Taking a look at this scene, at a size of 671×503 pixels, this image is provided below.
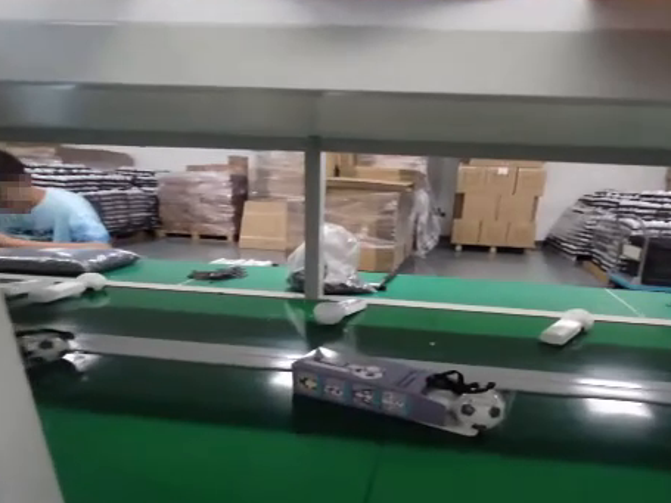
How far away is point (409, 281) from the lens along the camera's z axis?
1.37 metres

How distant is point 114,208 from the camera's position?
653.1 centimetres

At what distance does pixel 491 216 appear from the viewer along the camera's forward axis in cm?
535.1

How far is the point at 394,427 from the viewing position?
0.57 meters

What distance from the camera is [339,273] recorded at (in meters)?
1.22

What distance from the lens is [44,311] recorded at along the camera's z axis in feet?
4.43

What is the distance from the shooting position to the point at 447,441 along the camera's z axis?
1.703ft

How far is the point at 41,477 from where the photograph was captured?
1.330 feet

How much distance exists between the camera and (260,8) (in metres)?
0.28
